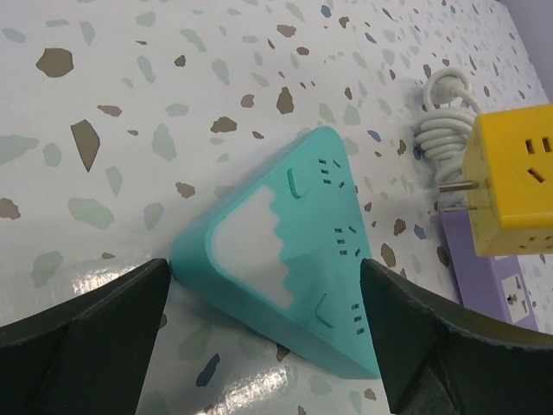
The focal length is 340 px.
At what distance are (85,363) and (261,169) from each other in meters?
0.151

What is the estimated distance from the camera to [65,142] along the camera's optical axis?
158 millimetres

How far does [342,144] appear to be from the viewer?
21.7 centimetres

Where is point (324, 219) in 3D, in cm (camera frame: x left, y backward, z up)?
(-2.3, -18.2, -0.5)

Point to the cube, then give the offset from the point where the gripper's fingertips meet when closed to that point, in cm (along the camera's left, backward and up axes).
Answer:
(510, 186), offset (-10.7, 0.4, 3.5)

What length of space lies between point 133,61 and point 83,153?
0.212 ft

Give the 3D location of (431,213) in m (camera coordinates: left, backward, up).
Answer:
(-0.135, -0.303, -0.003)

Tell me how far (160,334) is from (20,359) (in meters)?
0.098

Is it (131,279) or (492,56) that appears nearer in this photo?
(131,279)

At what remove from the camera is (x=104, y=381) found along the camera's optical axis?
0.303 feet

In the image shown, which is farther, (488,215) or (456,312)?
(488,215)

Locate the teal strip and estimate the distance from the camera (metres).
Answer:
(285, 251), 0.155 metres

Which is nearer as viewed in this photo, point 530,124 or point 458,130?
point 530,124

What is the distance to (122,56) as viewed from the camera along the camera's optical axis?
187mm

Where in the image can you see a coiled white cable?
[441, 121]

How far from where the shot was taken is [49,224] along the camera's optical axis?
145 mm

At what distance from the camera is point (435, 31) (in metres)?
0.429

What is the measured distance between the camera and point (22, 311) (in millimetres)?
132

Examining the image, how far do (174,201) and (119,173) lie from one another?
0.030 m

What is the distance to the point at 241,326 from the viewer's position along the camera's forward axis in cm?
17.8
